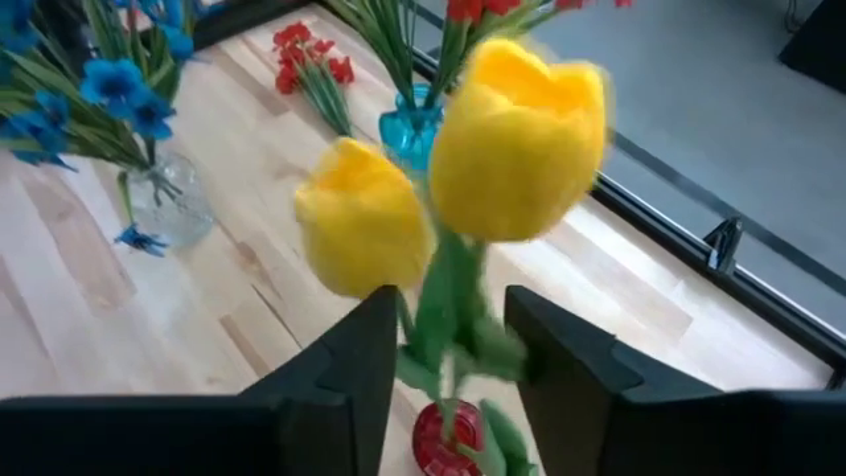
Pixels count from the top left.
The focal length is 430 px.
Query: From which side of the photo should a sideways-moving cover start so that the blue flower at (113, 79) stays visible longer than the blue vase, right or left?
Result: Right.
Query: If the blue vase and the blue flower at (113, 79) were towed in a line straight toward the camera, would the blue vase be in front?
Result: No.
Query: Drawing a vertical divider line midway between the blue flower at (113, 79) and the blue vase, which side of it is the blue flower at (113, 79) on, left or right?
Result: Left.
Query: If a robot cleared objects in order of distance from the camera, farthest first, would the blue flower at (113, 79) be cleared before the blue vase?
Result: No.
